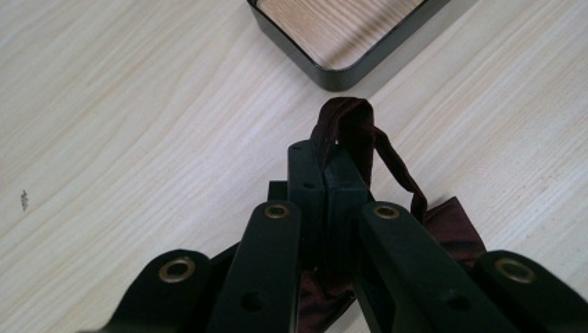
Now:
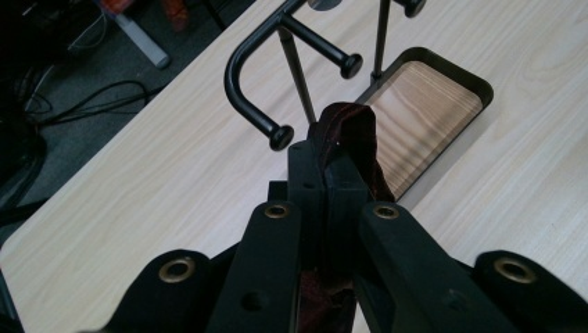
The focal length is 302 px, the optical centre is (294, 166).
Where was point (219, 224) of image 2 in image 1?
[149, 70]
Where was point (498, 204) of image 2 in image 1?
[545, 47]
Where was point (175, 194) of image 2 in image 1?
[90, 33]
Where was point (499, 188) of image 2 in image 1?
[551, 25]
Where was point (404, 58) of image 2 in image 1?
out of view
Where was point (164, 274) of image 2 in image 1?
on the gripper
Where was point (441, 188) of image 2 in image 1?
[465, 24]
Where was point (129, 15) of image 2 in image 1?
out of view
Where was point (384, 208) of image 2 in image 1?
on the gripper
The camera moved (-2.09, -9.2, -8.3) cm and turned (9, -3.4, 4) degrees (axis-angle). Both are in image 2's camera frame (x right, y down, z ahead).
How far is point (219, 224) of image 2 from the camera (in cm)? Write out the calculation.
Match in image 1: (149, 70)
Lens distortion: small
With the camera's turn undone = (149, 70) rotated by (-9, 3.4, -4) degrees = (171, 131)
Disparity in y = 131 − 224 = -93 px
Pixels from centre = 131 − 166 = -35 px
Depth = (focal length × move down − pixels from centre × move ahead) ÷ disparity = (302 × (-9.2) − (-35) × (-8.3)) ÷ (-93) = (-2778.4 − 290.5) ÷ (-93) = -3068.9 ÷ (-93) = 33.0 cm
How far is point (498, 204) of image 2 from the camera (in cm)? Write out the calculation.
Match in image 1: (545, 47)
Lens distortion: small
With the camera's turn undone = (545, 47) rotated by (-9, 3.4, -4) degrees = (555, 77)
Disparity in y = 77 − 204 = -127 px
Pixels from centre = 77 − 166 = -89 px
Depth = (focal length × move down − pixels from centre × move ahead) ÷ disparity = (302 × (-9.2) − (-89) × (-8.3)) ÷ (-127) = (-2778.4 − 738.7) ÷ (-127) = -3517.1 ÷ (-127) = 27.7 cm
